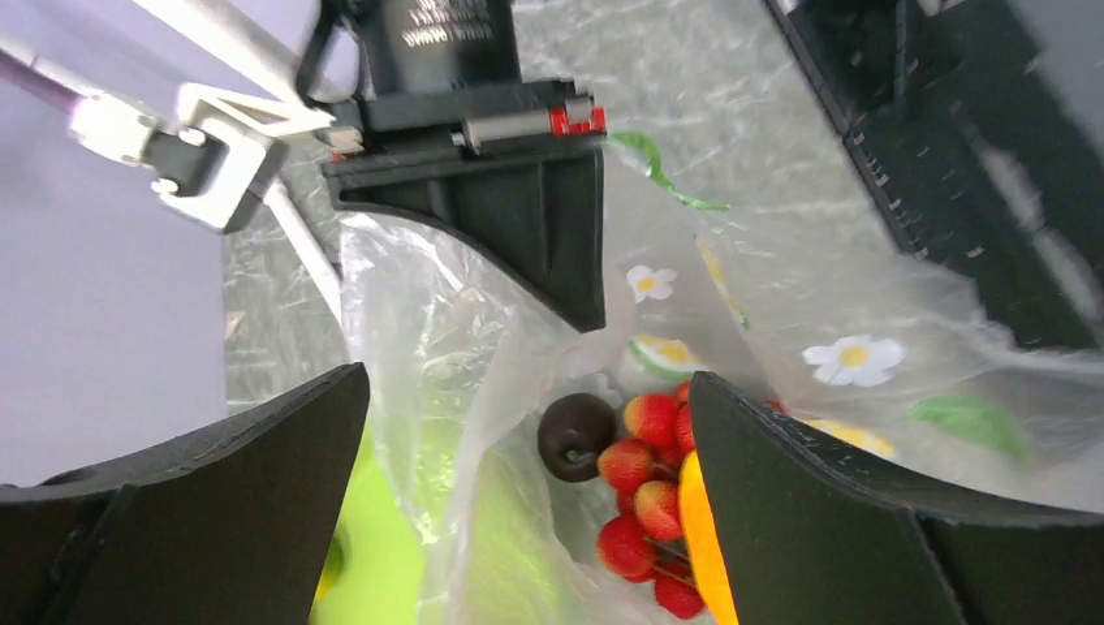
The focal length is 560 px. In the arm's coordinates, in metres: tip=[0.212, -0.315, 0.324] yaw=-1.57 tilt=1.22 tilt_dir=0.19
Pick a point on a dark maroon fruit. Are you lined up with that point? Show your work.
Dark maroon fruit: at (576, 436)
Where the gripper would land, going straight down: (731, 447)
Error right in the image ≈ -0.102 m
Error up in the image ≈ 0.006 m
Image right, in the arm's axes = (cos(yaw), sin(yaw)) = (cos(-1.57), sin(-1.57)) = (0.001, -1.000)
Image up, in the arm's axes = (-sin(yaw), cos(yaw)) = (1.000, 0.001)
Move = error right × image right + error up × image up = -0.102 × (0.001, -1.000) + 0.006 × (1.000, 0.001) = (0.006, 0.102) m
Target = tip + move = (0.212, -0.315) + (0.006, 0.102) = (0.218, -0.213) m
Length of the move = √(0.006² + 0.102²) = 0.102 m
Lined up (within 0.02 m)? 0.102 ≥ 0.02, so no
